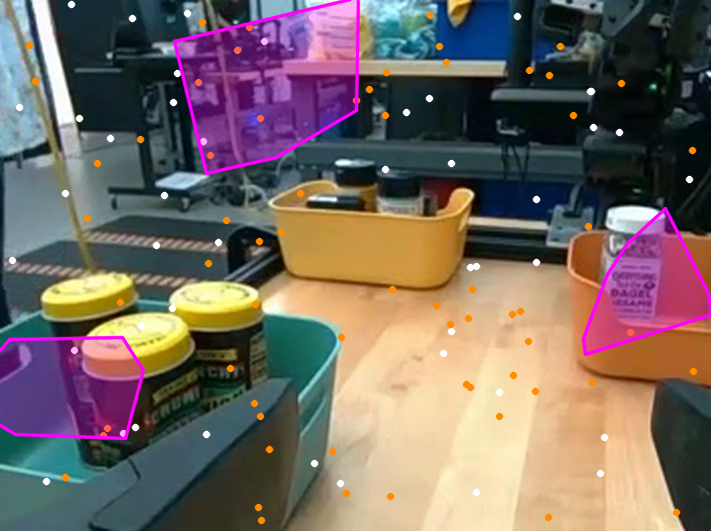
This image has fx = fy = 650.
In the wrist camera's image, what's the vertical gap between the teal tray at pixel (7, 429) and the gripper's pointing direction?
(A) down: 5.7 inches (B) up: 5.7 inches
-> A
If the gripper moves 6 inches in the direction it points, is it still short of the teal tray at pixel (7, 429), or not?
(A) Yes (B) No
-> A
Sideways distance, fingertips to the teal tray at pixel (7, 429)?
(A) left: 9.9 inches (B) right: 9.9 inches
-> A
